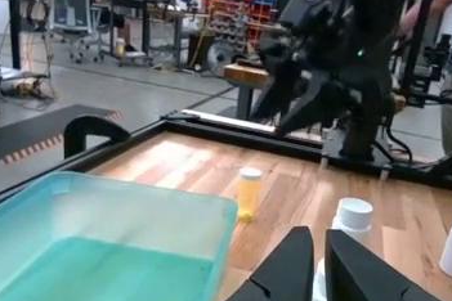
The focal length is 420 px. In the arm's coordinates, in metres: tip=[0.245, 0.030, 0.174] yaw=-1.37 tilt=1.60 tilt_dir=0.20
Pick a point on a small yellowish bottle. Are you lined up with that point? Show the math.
Small yellowish bottle: at (250, 174)
Where the gripper would land if lowered vertically: below the image
Error right in the image ≈ -0.038 m
Error up in the image ≈ 0.407 m
Image right, in the arm's axes = (cos(yaw), sin(yaw)) = (cos(-1.37), sin(-1.37)) = (0.199, -0.980)
Image up, in the arm's axes = (-sin(yaw), cos(yaw)) = (0.980, 0.199)
Move = error right × image right + error up × image up = -0.038 × (0.199, -0.980) + 0.407 × (0.980, 0.199) = (0.391, 0.118) m
New position = tip + move = (0.245, 0.030) + (0.391, 0.118) = (0.636, 0.148) m
Distance to move = √(0.391² + 0.118²) = 0.408 m
Lined up (within 0.02 m)? 0.408 ≥ 0.02, so no
